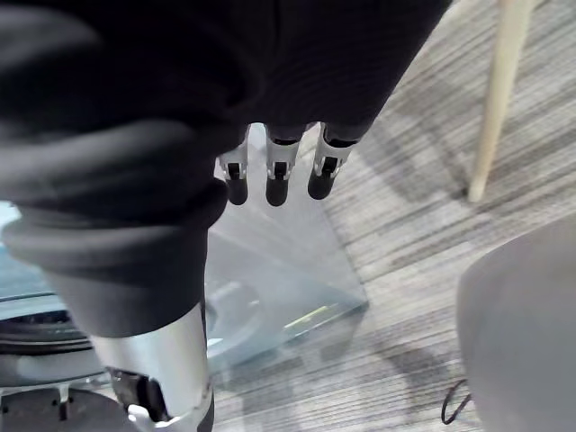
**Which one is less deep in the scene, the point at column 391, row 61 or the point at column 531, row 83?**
The point at column 391, row 61 sits closer.

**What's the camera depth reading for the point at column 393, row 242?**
It's 53.5cm away.

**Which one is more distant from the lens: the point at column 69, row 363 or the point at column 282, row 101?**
Probably the point at column 69, row 363.

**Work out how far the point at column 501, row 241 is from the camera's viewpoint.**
Looks like 44.3cm.

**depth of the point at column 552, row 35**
About 46.6cm from the camera.

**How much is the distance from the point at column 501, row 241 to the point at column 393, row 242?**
~16.8cm

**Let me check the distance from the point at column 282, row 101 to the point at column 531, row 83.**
They're about 64.2cm apart.

